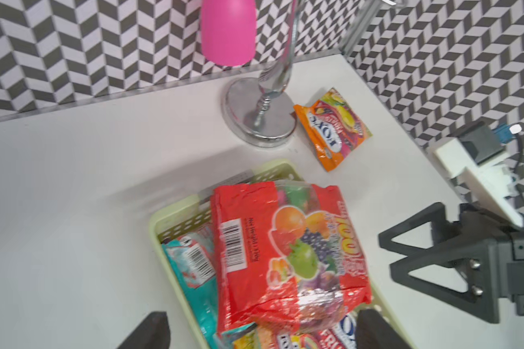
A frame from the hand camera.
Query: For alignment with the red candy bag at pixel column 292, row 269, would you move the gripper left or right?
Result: For the red candy bag at pixel column 292, row 269, it's right.
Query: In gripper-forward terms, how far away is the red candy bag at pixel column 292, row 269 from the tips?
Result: Roughly 14.3 centimeters ahead of the tips.
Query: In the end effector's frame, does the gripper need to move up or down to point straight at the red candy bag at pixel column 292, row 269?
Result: To aim directly at the red candy bag at pixel column 292, row 269, the end effector must shift, in its own frame, down.
